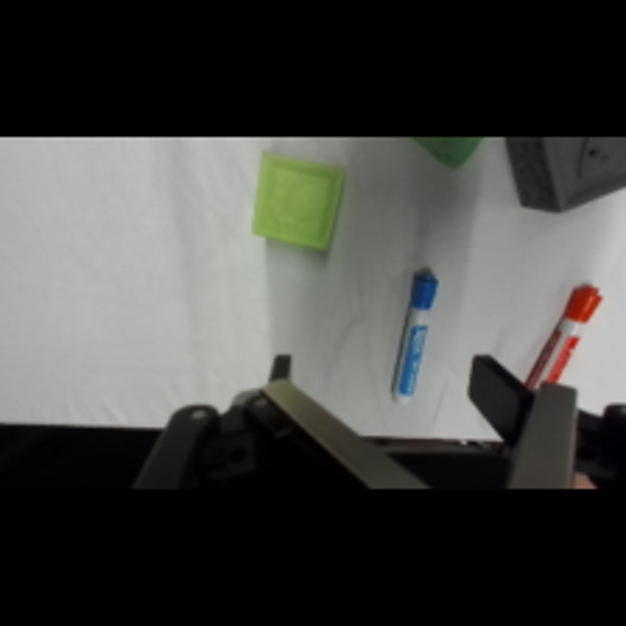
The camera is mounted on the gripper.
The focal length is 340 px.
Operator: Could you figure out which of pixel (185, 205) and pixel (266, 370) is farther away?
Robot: pixel (266, 370)
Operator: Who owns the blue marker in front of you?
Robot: I can't tell from a photo.
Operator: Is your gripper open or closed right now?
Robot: My gripper is open, with its fingers spread apart.
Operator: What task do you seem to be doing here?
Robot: I seem to be moving or picking up small objects on a white surface, though I'm not holding any yet.
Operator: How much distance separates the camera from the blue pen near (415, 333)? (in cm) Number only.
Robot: 29.8
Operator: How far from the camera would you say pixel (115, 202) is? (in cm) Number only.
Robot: 28.8
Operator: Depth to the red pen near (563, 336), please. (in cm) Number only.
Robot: 28.9
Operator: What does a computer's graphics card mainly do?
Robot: Renders images for the display.
